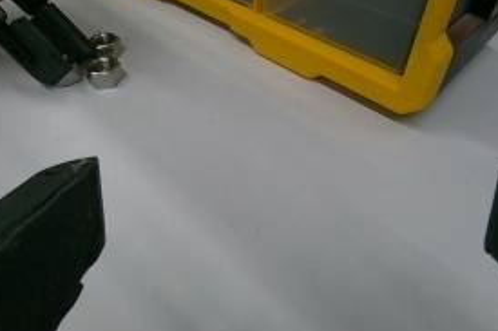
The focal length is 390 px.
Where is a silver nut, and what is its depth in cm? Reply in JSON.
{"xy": [104, 69], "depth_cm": 26.0}
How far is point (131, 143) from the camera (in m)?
0.223
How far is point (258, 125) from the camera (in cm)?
23.6
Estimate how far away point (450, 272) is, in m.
0.170
